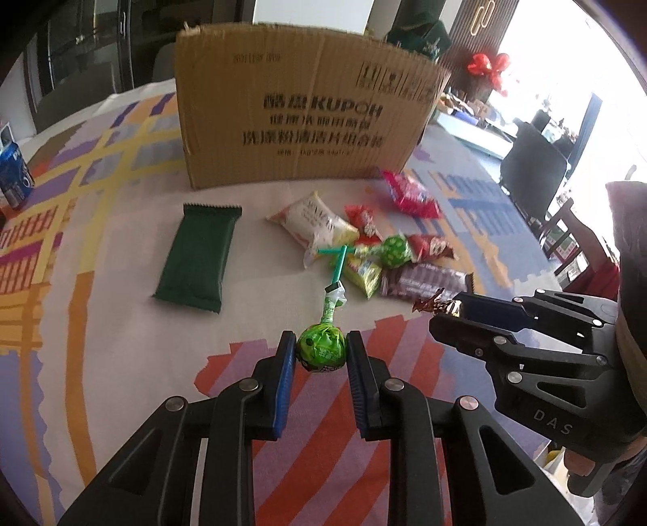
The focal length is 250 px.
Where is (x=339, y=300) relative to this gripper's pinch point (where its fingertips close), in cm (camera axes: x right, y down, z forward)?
(1.1, -2.1, 0.7)

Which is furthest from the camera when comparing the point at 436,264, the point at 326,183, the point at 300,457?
the point at 326,183

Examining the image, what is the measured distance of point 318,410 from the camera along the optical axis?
0.453 feet

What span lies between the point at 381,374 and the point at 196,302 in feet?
0.408

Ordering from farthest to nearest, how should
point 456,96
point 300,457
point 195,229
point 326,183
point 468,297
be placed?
point 456,96, point 326,183, point 195,229, point 468,297, point 300,457

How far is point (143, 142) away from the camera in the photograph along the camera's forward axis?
242mm

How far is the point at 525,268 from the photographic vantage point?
25.5cm

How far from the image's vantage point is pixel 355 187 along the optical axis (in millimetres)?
250

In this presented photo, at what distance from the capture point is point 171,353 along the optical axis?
136 millimetres

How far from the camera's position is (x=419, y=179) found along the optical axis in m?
0.289

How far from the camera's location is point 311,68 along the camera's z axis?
133mm

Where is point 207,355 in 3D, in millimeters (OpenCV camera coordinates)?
(-72, 51, 142)

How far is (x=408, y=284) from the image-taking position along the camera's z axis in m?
0.191

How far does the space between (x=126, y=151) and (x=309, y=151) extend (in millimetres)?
259

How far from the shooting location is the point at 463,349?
4.54 inches

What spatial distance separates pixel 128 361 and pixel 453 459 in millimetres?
185

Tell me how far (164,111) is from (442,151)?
1.615 feet

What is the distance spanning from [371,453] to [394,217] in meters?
0.209

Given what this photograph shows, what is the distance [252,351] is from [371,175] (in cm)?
21.4

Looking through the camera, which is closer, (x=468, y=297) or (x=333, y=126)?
(x=468, y=297)

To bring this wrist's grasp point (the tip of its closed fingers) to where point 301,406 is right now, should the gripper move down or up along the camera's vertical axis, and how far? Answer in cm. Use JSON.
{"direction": "down", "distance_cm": 4.6}

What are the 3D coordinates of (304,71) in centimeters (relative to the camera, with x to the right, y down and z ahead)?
(-1.2, -14.7, 13.4)

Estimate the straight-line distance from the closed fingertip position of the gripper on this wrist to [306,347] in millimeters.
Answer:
21

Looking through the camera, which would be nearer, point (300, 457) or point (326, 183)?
point (300, 457)

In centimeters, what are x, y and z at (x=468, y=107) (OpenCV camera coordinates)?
(145.8, -165.3, 171.5)

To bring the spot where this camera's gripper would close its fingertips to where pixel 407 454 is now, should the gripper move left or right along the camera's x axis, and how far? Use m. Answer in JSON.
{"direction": "right", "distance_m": 0.022}

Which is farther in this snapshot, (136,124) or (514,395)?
(136,124)
